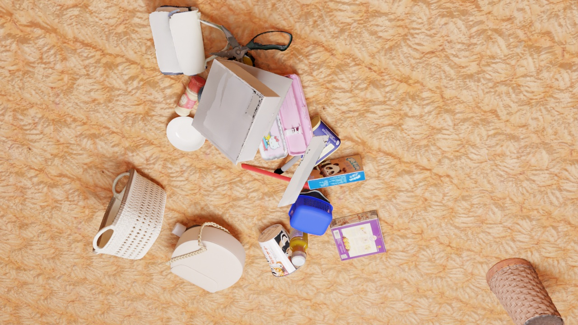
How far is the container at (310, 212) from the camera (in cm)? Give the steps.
Opposite edges: (290, 207), (330, 222)
True size ≈ 11.9 cm
Size in the image = sqrt((330 - 290)^2 + (222 - 207)^2) = 43 px
Focal length ≈ 410 px
Distance from the camera = focal length * true size / size in the image = 410 * 11.9 / 43 = 113.5 cm
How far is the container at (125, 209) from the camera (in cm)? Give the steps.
Opposite edges: (134, 169), (104, 253)
True size ≈ 24.6 cm
Size in the image = sqrt((134 - 104)^2 + (253 - 169)^2) = 89 px
Distance from the camera = focal length * true size / size in the image = 410 * 24.6 / 89 = 113.3 cm
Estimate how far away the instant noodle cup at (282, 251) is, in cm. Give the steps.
Opposite edges: (264, 230), (294, 271)
True size ≈ 15.7 cm
Size in the image = sqrt((294 - 264)^2 + (271 - 230)^2) = 51 px
Distance from the camera = focal length * true size / size in the image = 410 * 15.7 / 51 = 126.2 cm
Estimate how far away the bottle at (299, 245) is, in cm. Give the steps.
Opposite edges: (298, 230), (298, 267)
True size ≈ 10.7 cm
Size in the image = 267 - 230 = 37 px
Distance from the camera = focal length * true size / size in the image = 410 * 10.7 / 37 = 118.6 cm
